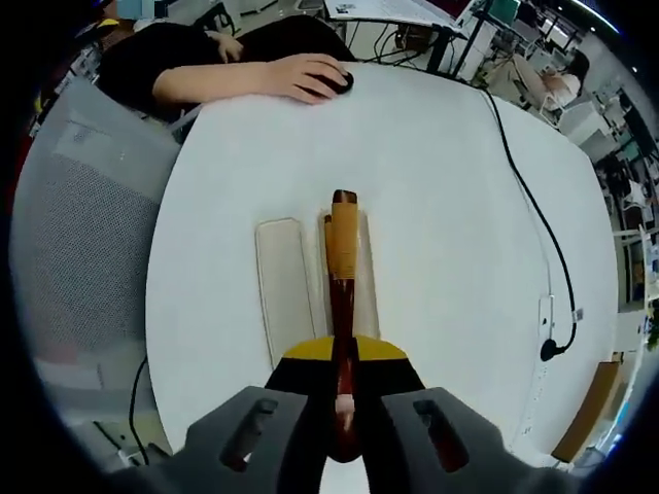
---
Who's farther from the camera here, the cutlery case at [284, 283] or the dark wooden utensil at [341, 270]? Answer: The cutlery case
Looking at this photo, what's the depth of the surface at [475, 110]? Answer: 30.6 centimeters
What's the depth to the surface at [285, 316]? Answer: 20.5 centimeters
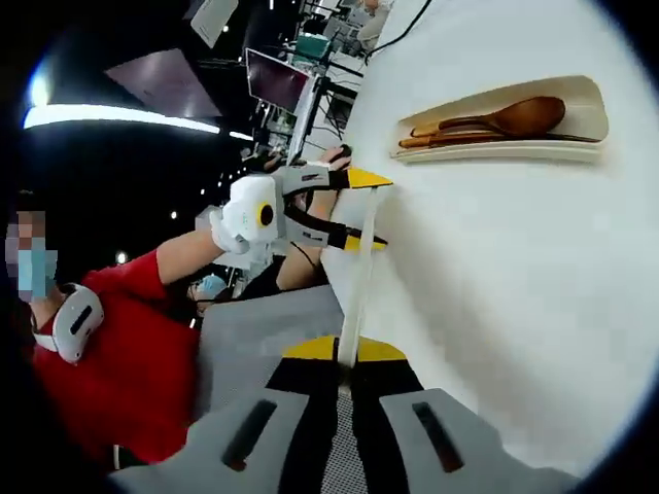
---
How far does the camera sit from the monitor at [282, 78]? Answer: 53.6 centimeters
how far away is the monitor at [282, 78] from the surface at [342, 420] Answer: 83.0 centimeters
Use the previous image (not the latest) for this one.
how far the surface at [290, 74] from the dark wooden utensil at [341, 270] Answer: 30.1 centimeters
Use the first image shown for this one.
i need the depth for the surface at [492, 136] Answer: 29.0 centimeters
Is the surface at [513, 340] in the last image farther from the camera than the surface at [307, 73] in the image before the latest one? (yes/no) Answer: No
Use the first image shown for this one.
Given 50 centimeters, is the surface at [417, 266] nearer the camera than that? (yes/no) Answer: Yes
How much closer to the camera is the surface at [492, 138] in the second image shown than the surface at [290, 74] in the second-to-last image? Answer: 12.7 centimeters
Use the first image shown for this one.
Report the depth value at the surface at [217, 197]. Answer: 23.9 centimeters
